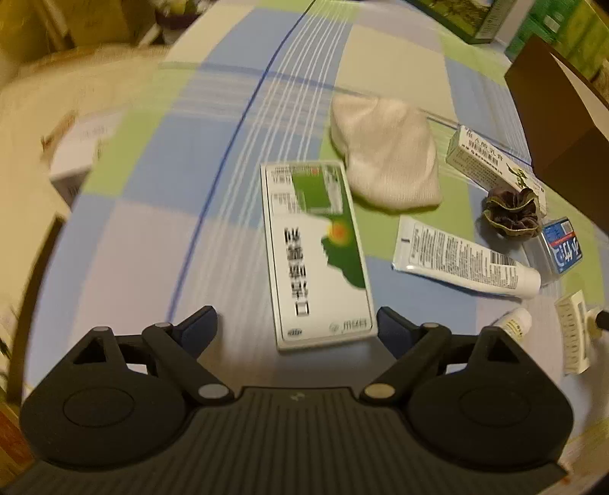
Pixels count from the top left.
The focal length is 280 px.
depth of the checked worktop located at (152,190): 0.197 m.
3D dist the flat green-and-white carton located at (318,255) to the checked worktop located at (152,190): 0.136 m.
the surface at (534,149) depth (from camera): 0.267 m.
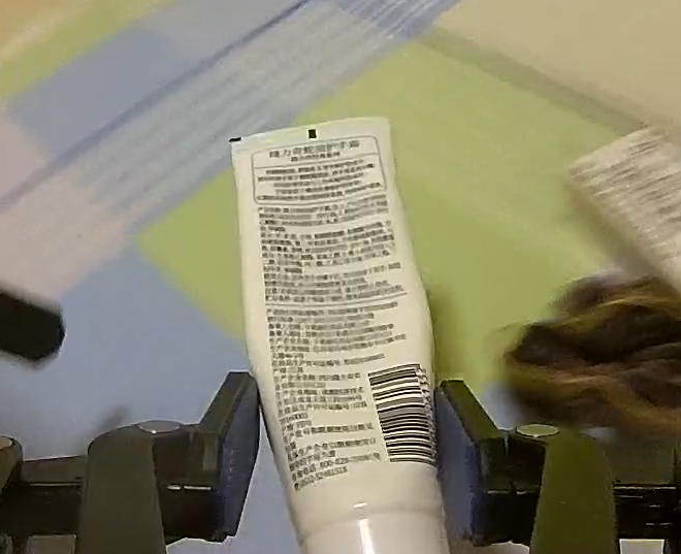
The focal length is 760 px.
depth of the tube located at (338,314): 0.155 m.
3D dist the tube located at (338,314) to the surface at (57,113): 0.269 m.
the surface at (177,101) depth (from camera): 0.355 m.
